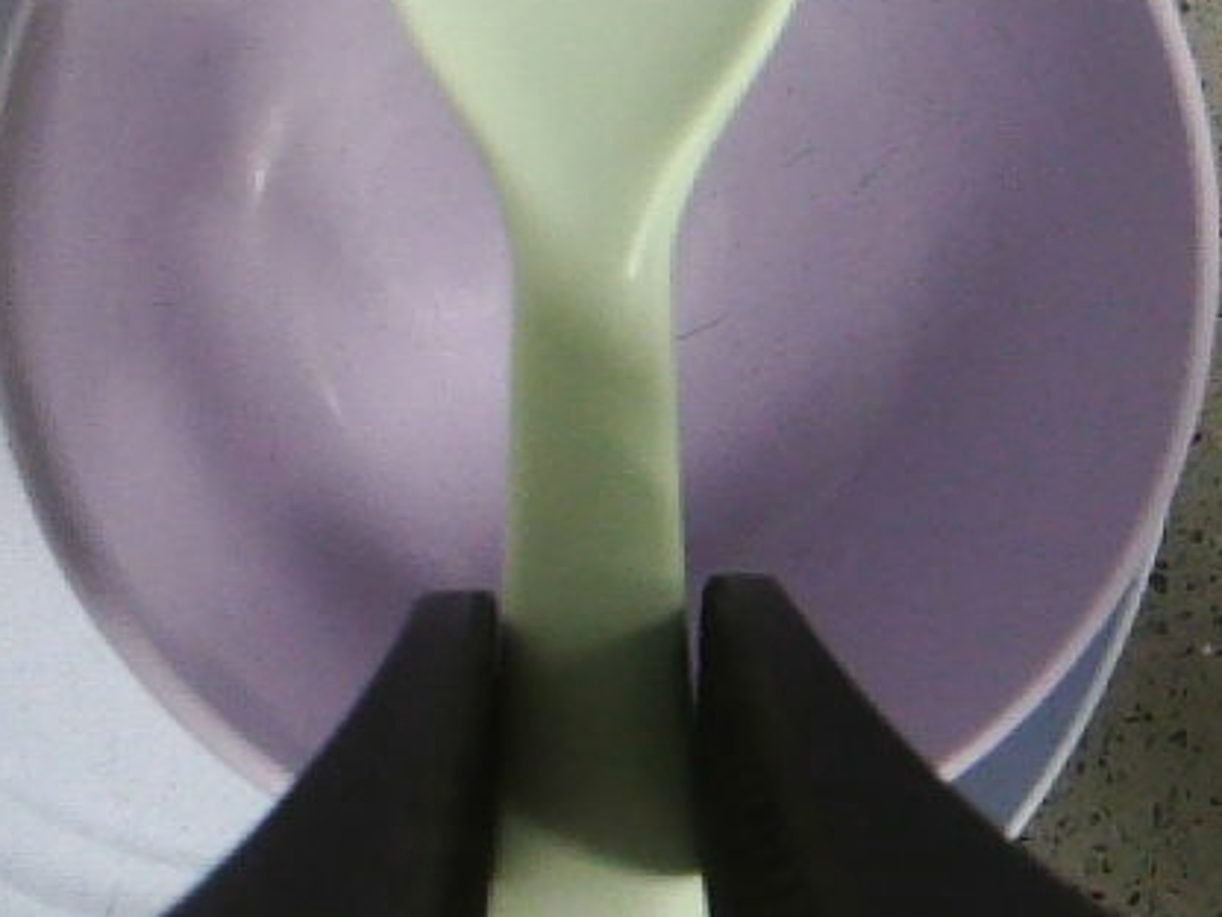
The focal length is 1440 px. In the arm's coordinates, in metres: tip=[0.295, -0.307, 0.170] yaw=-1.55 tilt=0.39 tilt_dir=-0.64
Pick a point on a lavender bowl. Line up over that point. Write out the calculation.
Lavender bowl: pixel (947, 283)
Where the gripper would land: (591, 675)
Gap right in the image: about 0.061 m
Gap up in the image: about 0.030 m
Image right, in the arm's axes = (cos(yaw), sin(yaw)) = (cos(-1.55), sin(-1.55)) = (0.021, -1.000)
Image up, in the arm's axes = (-sin(yaw), cos(yaw)) = (1.000, 0.021)
Move = gap right * image right + gap up * image up = 0.061 * (0.021, -1.000) + 0.030 * (1.000, 0.021) = (0.031, -0.060) m
New position = tip + move = (0.295, -0.307) + (0.031, -0.060) = (0.326, -0.367) m
Length of the move = sqrt(0.031^2 + (-0.060)^2) = 0.068 m
Already lined up (within 0.02 m)? 0.068 >= 0.02, so no
